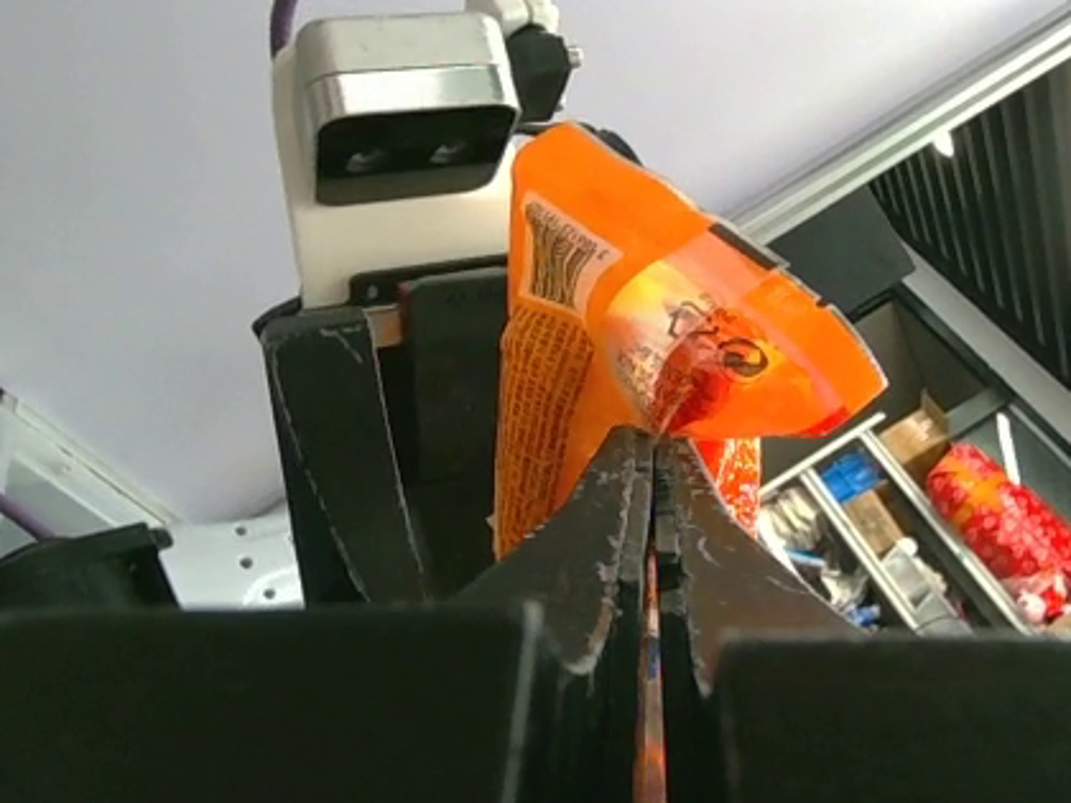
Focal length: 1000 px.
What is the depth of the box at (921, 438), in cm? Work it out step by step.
True size ≈ 27.6 cm
Edge pixels: (900, 460), (945, 415)
Size in the image = sqrt((945 - 900)^2 + (460 - 415)^2) = 64 px
Depth = focal length * true size / size in the image = 1000 * 27.6 / 64 = 431.2 cm
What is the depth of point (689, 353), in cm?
13.3
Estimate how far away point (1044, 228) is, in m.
3.988
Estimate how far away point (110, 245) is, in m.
0.659
